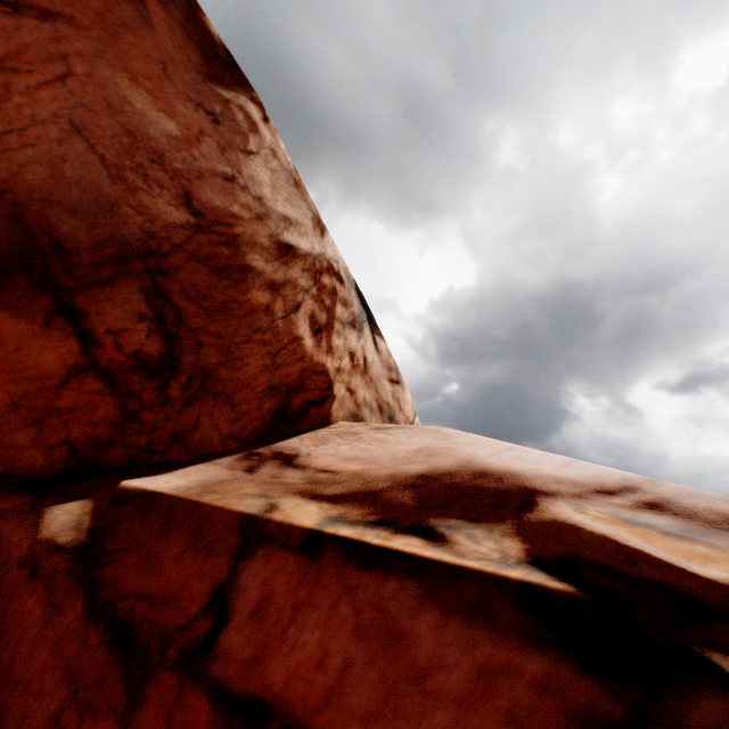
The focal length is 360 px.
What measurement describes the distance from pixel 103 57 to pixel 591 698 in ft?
30.6

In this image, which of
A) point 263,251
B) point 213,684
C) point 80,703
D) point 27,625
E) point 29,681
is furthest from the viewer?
point 263,251

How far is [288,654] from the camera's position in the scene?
8.43 feet

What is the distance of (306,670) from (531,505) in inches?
87.9

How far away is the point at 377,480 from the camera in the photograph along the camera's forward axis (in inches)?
175

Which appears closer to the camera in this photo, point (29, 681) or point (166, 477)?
point (29, 681)

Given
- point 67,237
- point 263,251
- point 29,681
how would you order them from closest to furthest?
point 29,681
point 67,237
point 263,251

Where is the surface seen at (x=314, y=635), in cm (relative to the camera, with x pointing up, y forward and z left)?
(-192, 259, 35)

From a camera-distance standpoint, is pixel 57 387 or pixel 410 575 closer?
pixel 410 575

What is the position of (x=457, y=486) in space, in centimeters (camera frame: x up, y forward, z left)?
(-132, 392, -100)

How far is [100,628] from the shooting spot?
3.07m

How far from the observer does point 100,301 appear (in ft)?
16.1

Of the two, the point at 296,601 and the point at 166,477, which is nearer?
the point at 296,601

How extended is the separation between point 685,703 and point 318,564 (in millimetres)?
2251

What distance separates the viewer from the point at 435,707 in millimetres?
2084

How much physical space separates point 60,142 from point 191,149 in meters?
1.73

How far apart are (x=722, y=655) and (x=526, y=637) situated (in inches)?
34.6

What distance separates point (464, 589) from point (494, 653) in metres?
0.36

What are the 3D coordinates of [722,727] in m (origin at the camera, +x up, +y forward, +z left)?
(-1.57, 1.58, -1.55)

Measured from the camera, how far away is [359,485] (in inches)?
171

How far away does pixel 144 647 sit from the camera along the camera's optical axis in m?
2.89

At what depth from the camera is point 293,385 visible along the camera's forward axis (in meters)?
6.82

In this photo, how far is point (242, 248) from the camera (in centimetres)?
611
